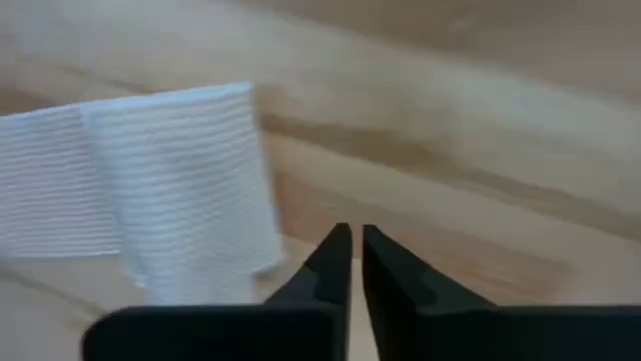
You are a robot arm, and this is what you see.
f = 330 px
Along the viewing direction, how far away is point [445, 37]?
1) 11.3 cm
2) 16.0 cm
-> 1
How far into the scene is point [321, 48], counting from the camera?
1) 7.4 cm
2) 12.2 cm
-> 2
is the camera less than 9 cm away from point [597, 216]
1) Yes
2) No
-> 2
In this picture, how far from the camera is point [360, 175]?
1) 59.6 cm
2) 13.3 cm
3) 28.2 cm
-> 2
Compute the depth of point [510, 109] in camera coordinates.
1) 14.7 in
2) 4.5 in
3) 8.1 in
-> 2
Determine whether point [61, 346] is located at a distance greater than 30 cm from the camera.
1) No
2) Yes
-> 1
